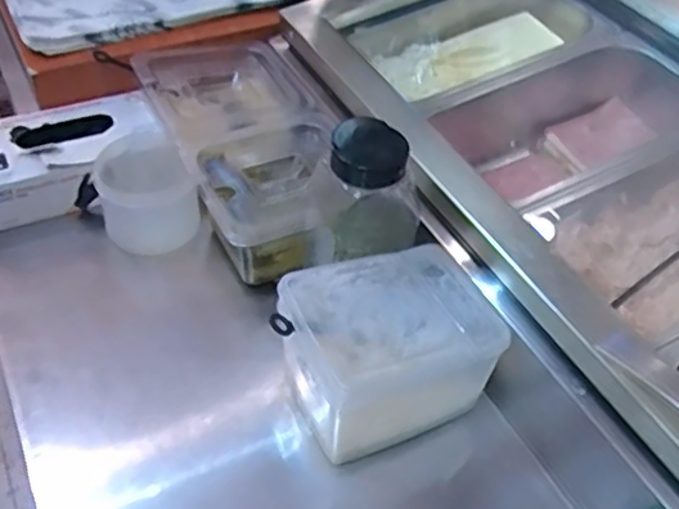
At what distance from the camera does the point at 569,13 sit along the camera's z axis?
89.8 centimetres

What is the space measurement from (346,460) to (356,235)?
7.62 inches

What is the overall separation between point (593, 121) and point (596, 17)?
0.429 feet

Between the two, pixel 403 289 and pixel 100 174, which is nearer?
pixel 403 289

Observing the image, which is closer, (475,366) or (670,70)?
(475,366)

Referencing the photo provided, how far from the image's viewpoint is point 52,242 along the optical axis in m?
0.753

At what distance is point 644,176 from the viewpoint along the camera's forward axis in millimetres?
714

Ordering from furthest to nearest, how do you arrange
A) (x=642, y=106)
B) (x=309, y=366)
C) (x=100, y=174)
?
(x=642, y=106) > (x=100, y=174) > (x=309, y=366)

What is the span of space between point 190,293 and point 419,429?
0.292 meters

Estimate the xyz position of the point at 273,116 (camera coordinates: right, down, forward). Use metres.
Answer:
(-0.073, -0.153, 0.803)

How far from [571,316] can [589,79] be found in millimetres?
394

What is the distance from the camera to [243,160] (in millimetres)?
749

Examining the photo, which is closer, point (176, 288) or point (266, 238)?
point (266, 238)

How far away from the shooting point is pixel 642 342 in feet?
1.848

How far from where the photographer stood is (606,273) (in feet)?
2.214

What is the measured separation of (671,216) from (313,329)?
1.312 ft

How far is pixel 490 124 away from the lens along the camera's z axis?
2.756ft

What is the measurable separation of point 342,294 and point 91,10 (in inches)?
20.20

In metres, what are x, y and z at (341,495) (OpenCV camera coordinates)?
(0.002, 0.243, 0.732)

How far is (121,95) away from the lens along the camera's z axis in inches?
32.89

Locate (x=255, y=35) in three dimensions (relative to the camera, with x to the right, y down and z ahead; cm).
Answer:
(-10.3, -26.9, 88.9)

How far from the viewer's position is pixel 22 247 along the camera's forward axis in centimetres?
74.7

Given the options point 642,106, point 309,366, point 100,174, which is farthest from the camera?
point 642,106
